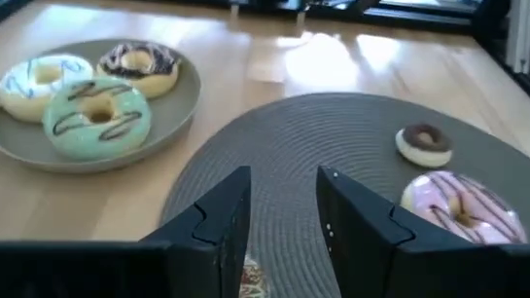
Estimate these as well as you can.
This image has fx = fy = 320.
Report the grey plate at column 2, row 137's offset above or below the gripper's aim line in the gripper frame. Down 1.7 inches
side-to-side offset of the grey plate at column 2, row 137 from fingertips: Left 8.9 inches
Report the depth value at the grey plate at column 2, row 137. 10.4 inches
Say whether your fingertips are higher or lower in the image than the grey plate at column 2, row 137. Lower
